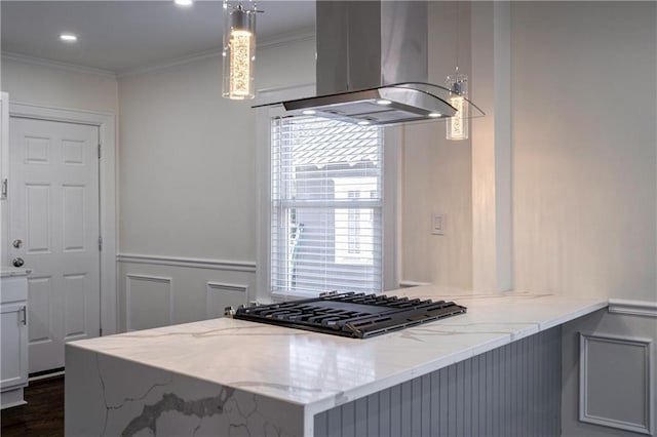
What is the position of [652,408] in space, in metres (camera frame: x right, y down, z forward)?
(1.42, 0.84, 2.79)

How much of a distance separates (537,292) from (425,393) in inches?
46.7

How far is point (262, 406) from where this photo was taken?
1403 mm

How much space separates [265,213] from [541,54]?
2.13m

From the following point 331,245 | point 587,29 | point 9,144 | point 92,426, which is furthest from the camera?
point 9,144

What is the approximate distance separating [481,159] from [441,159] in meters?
0.31

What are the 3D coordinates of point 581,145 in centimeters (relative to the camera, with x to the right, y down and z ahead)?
(119, -35, 299)

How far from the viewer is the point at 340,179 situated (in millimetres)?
4043

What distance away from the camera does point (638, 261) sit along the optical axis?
2.84 m

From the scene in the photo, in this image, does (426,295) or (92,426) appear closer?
(92,426)

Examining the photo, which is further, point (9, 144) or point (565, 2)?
point (9, 144)

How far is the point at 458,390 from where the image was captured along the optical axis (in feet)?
7.86

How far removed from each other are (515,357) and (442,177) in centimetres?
106

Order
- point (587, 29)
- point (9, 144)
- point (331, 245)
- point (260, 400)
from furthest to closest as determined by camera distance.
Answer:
point (9, 144)
point (331, 245)
point (587, 29)
point (260, 400)

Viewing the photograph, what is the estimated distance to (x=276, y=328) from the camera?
2160 mm

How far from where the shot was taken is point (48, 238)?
5133 millimetres

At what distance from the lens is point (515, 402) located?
2.78 metres

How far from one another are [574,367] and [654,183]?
0.95 meters

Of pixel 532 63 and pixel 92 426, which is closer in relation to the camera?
pixel 92 426

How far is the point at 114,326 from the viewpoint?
219 inches

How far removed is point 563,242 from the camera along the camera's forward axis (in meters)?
3.05

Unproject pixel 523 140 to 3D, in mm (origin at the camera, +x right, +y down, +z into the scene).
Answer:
(975, -394, 3184)

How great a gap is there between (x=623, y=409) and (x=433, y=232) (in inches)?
48.8
